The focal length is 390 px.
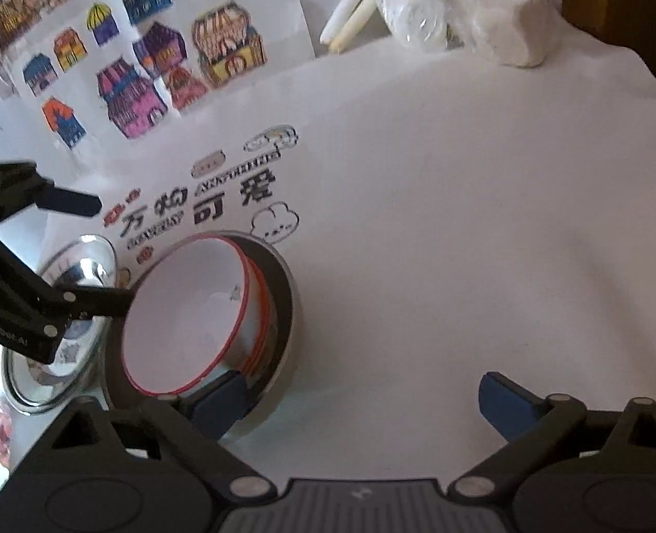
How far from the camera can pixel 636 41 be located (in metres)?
0.326

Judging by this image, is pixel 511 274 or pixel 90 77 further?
pixel 90 77

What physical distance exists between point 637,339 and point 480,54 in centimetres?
32.6

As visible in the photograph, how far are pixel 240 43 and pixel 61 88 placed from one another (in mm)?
239

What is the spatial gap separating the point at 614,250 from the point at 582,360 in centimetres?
7.9

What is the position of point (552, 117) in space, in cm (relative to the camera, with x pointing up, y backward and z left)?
(12.8, -26.5, -18.5)

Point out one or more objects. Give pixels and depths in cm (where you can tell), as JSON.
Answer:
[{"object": "shiny steel plate", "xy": [68, 332]}, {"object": "steel bowl", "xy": [283, 316], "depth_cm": 17.4}, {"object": "white bowl", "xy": [181, 316]}]

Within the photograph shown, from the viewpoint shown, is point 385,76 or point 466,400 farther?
point 385,76

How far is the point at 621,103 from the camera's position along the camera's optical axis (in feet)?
0.827

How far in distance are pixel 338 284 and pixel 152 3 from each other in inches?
15.32

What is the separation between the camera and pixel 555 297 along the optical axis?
0.600 feet

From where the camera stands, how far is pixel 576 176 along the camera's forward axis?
0.225 metres

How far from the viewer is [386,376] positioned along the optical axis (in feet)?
0.629

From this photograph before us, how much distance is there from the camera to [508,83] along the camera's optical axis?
0.308 meters

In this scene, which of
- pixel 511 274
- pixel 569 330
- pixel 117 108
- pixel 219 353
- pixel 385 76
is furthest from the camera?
pixel 117 108

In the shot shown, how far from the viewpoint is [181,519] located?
0.045 metres

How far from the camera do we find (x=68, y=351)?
26.5 centimetres

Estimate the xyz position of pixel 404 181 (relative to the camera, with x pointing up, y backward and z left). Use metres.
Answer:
(0.061, -0.268, -0.055)
